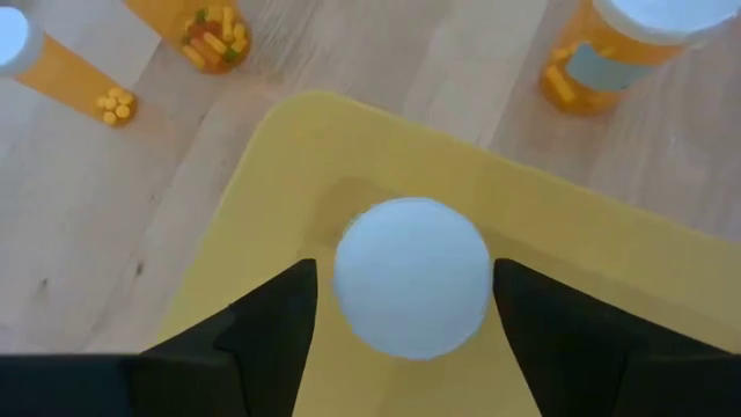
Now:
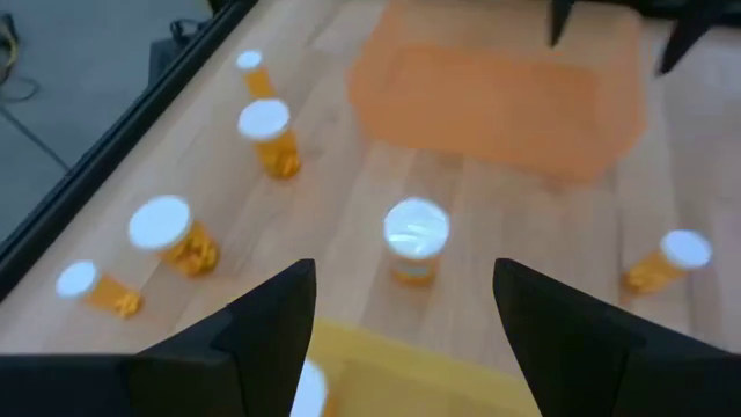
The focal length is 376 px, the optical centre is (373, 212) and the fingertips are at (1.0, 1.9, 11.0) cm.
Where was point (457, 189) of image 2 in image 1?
out of view
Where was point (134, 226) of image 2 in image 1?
out of view
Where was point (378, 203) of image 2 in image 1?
out of view
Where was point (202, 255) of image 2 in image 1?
[222, 35]
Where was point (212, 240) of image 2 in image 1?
[237, 13]
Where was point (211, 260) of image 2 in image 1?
[238, 43]
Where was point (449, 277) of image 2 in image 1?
[646, 106]
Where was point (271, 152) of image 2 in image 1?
out of view
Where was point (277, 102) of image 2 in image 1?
out of view
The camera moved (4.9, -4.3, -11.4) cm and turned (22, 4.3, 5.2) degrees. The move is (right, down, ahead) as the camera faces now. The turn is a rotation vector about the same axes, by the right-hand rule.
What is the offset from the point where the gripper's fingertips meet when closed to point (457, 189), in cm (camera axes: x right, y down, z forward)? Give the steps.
Match in image 1: out of view, so can't triangulate
Estimated depth ≈ 35.0 cm
Right of the camera = (x − centre x) × depth / focal length = (457 − 373) × 35.0 / 376 = 7.8 cm
Down from the camera = (y − centre y) × depth / focal length = (189 − 212) × 35.0 / 376 = -2.1 cm
Offset = (right, down, depth) − fingertips = (7.8, -2.1, 35.0) − (1.0, 1.9, 11.0) = (6.8, -4.0, 24.0) cm
Would closing now pinch that exact spot? no
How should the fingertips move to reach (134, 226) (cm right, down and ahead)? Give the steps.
Match in image 1: out of view, so can't triangulate
Estimated depth ≈ 27.1 cm
Right of the camera ≈ -17.4 cm
Down from the camera ≈ 1.0 cm
Offset = (right, down, depth) − fingertips = (-17.4, 1.0, 27.1) − (1.0, 1.9, 11.0) = (-18.4, -0.9, 16.1) cm
Would closing now pinch that exact spot? no
